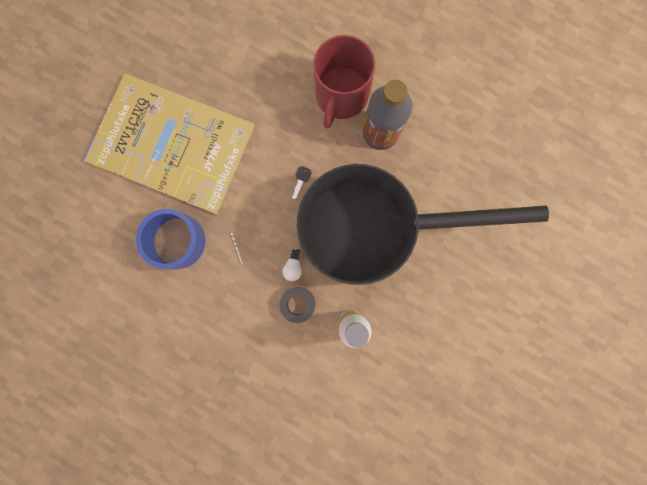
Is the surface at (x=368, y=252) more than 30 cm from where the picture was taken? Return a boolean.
true
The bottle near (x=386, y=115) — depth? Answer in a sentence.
I'd estimate 55.5 cm.
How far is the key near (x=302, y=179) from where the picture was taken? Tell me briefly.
Estimated at 66.6 cm.
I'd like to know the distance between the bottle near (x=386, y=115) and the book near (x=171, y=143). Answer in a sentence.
It comes to 35.5 cm.
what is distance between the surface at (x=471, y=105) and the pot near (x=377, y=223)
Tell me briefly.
~25.3 cm
